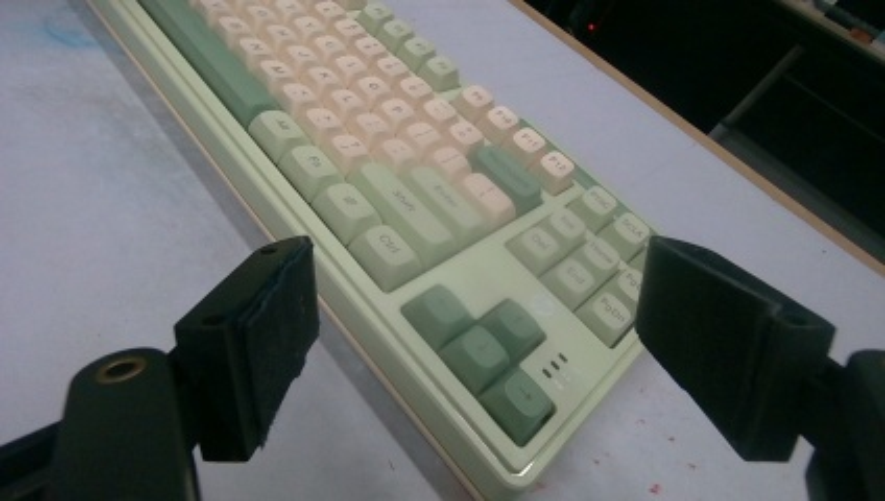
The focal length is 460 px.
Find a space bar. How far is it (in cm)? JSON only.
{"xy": [245, 97], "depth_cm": 18.6}
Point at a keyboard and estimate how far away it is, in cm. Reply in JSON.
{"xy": [481, 245], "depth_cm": 18.3}
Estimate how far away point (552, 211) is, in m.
0.21
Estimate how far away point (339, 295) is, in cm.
15.6
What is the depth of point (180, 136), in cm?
19.8
